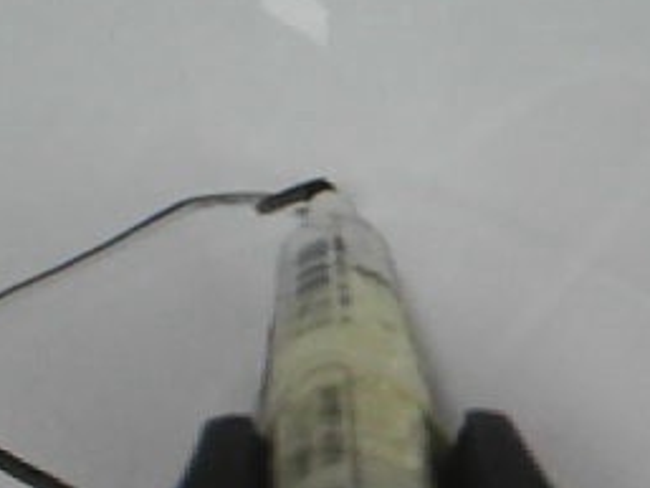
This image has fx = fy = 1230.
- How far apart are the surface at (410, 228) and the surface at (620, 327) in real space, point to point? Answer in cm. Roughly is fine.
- The distance is about 3 centimeters.
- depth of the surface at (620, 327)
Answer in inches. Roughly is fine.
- Its depth is about 7 inches.
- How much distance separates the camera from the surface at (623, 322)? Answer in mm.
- It's about 166 millimeters away.
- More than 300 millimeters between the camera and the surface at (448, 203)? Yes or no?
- no
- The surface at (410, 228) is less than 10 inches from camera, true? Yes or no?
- yes
